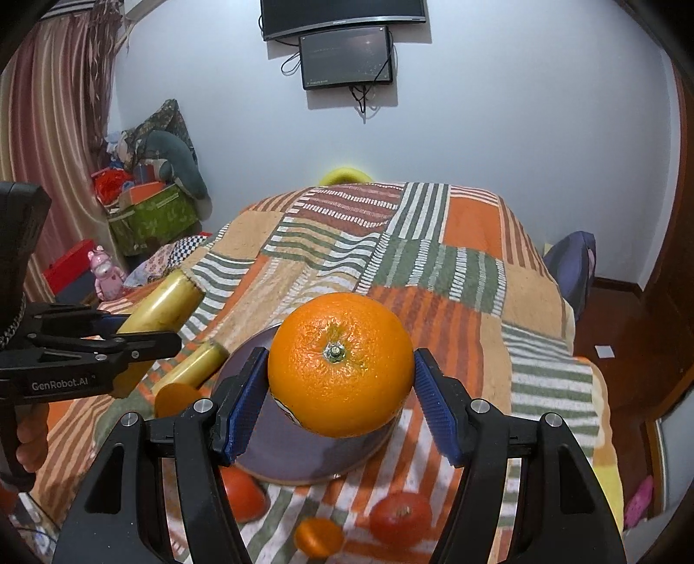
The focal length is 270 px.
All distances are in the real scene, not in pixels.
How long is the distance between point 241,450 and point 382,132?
4.149 feet

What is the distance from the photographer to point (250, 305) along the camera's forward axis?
14.57 inches

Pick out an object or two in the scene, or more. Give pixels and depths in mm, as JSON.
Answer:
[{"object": "gripped orange", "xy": [340, 363], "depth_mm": 93}, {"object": "plate", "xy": [321, 460], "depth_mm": 188}, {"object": "striped patchwork blanket", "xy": [433, 269], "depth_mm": 382}]

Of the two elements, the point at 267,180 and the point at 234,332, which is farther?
the point at 267,180

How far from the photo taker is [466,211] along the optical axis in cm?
49.0

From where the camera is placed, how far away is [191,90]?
1047 mm

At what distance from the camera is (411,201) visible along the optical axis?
53.0cm

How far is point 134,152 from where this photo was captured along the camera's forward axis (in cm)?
111.8

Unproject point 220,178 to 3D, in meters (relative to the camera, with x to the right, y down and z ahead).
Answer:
(-0.697, -0.644, 1.376)

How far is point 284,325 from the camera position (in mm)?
109

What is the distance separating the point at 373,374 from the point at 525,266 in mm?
432

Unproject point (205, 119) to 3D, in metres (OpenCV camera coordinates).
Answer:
(-0.757, -0.950, 1.162)

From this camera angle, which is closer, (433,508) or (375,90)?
(433,508)

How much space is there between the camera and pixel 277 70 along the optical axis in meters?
0.95

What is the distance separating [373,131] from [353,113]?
0.401 ft

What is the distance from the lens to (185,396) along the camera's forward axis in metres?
0.21

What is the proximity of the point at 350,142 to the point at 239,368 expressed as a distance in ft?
3.79
